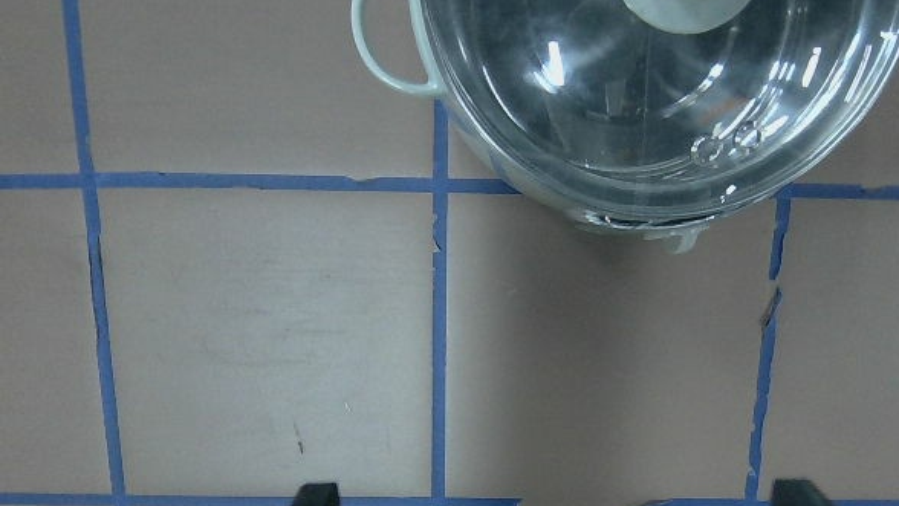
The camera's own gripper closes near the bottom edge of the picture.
In the end effector's frame, the lid at (x=644, y=121)'s up/down displacement from the approach line is 103 millimeters up.
The lateral move that lines the hand up with the lid at (x=644, y=121) is 69 millimeters right.
Ignoring sideways offset, the lid at (x=644, y=121) is ahead of the fingertips along the gripper's axis by 306 millimeters.
